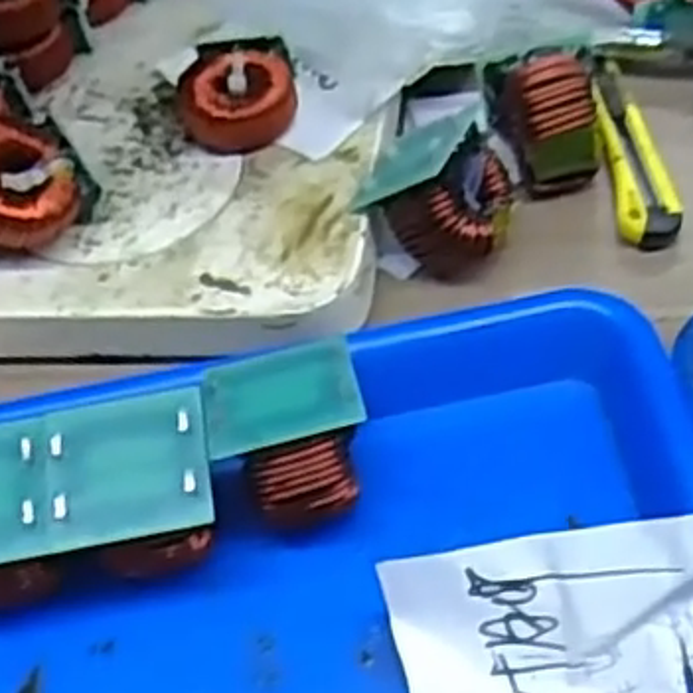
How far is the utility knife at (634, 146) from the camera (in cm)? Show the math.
Edges: (609, 58), (649, 251)
True size parallel to the image plane ≈ 8.1 cm
Size in pixels = √((649 − 609)² + (251 − 58)²) = 197 px
Focal length ≈ 1130 px
Depth = focal length × true size / size in pixels = 1130 × 8.1 / 197 = 46.5 cm
